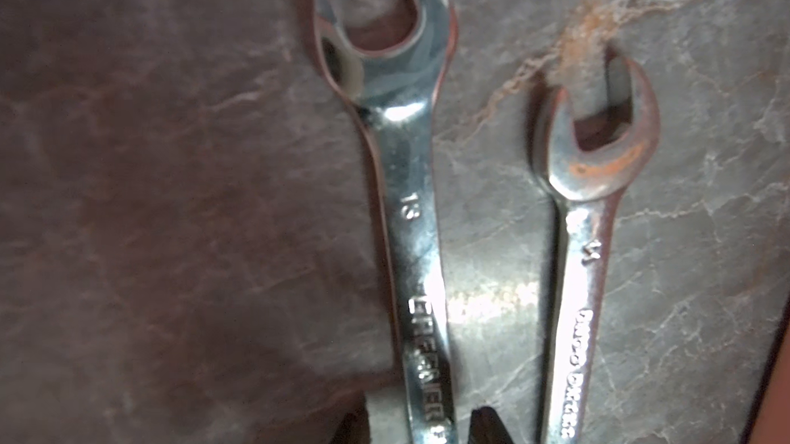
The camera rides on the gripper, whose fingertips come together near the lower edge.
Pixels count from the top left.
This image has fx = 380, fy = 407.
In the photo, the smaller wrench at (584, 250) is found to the right of the gripper.
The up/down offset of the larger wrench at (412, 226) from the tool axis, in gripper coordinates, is 0.05 meters up.
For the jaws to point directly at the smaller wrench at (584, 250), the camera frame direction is up.
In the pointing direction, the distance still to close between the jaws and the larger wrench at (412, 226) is 0.01 meters.
